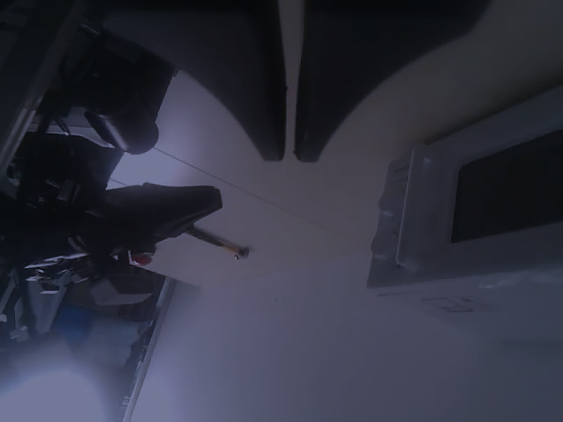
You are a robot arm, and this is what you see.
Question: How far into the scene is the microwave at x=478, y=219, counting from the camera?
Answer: roughly 55.7 centimetres

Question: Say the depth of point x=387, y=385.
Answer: roughly 105.8 centimetres

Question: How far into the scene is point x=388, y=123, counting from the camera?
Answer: roughly 70.2 centimetres

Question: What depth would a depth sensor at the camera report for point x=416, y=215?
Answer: roughly 64.6 centimetres

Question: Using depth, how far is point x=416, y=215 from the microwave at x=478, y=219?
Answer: roughly 10.3 centimetres

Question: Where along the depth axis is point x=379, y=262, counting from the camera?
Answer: roughly 69.5 centimetres

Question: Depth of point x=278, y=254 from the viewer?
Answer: roughly 153.4 centimetres

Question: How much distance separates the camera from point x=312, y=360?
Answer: roughly 134.6 centimetres

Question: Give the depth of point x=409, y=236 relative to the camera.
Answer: roughly 63.3 centimetres

